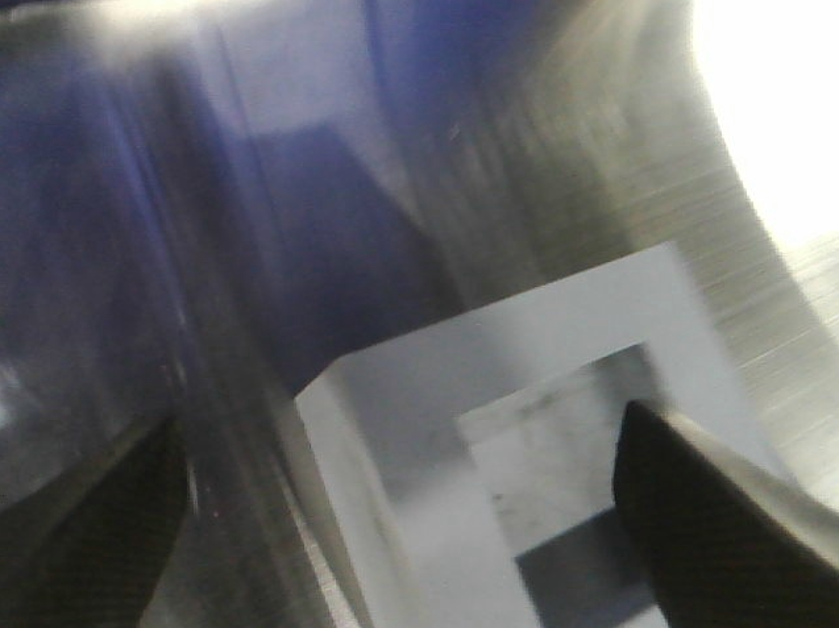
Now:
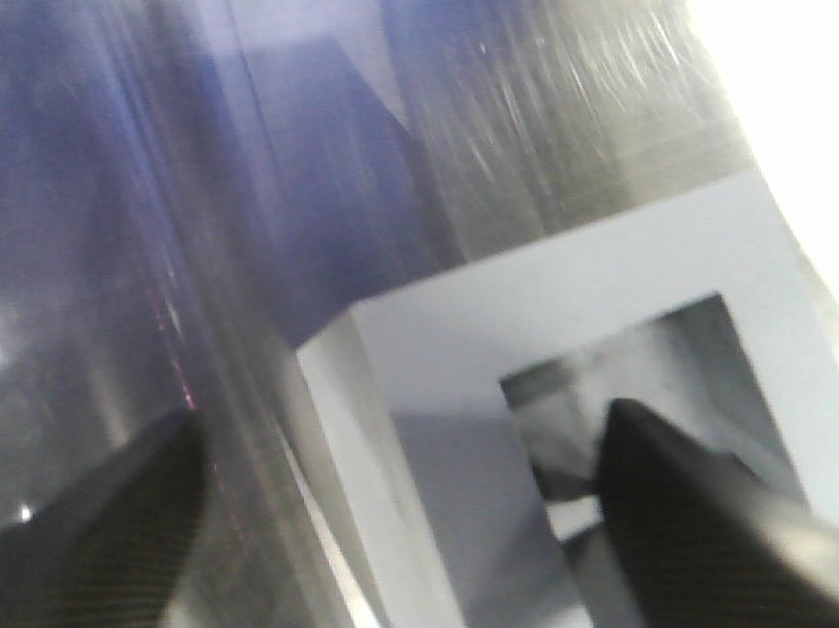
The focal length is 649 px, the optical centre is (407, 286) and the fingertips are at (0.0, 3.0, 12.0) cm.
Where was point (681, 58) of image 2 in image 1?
[634, 133]
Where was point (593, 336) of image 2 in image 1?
[541, 380]
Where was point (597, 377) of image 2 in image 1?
[542, 417]
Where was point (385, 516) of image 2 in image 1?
[366, 539]
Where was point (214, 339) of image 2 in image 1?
[218, 389]
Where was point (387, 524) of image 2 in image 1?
[368, 545]
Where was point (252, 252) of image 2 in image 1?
[255, 312]
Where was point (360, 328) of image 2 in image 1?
[348, 374]
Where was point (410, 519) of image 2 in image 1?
[384, 536]
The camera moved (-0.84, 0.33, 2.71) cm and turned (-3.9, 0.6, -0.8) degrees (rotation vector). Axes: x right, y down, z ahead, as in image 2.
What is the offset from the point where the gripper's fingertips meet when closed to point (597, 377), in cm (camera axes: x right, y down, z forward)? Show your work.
Match in image 1: (542, 417)
Lens distortion: small
Without the rotation = (542, 417) rotated by (3.9, -0.6, 0.8) degrees = (532, 373)
Shift in x = 532 - 597 = -65 px
Pixels from centre = 532 - 407 = 125 px
Depth = (focal length · move right - pixels from centre · move ahead) / shift = (649 · (-0.84) - 125 · 2.71) / (-65) = (-545.16 - 338.75) / (-65) = -883.91 / (-65) = 13.6 cm
Right of the camera = (x - centre x) · depth / focal length = (597 - 407) · 13.6 / 649 = 4.0 cm
Down from the camera = (y - centre y) · depth / focal length = (377 - 286) · 13.6 / 649 = 1.9 cm
Offset = (right, down, depth) - fingertips = (4.0, 1.9, 13.6) - (0.0, 3.0, 12.0) = (4.0, -1.1, 1.6) cm
Between the fingers? no
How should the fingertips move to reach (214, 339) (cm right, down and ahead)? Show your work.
Match in image 1: (218, 389)
Lens distortion: small
Without the rotation = (218, 389) rotated by (3.9, -0.6, 0.8) degrees = (211, 342)
Shift in x = 211 - 214 = -3 px, too small to triangulate
Estimated depth ≈ 18.2 cm
Right of the camera = (x - centre x) · depth / focal length = (214 - 407) · 18.2 / 649 = -5.4 cm
Down from the camera = (y - centre y) · depth / focal length = (339 - 286) · 18.2 / 649 = 1.5 cm
Offset = (right, down, depth) - fingertips = (-5.4, 1.5, 18.2) - (0.0, 3.0, 12.0) = (-5.4, -1.5, 6.2) cm
Between the fingers? no
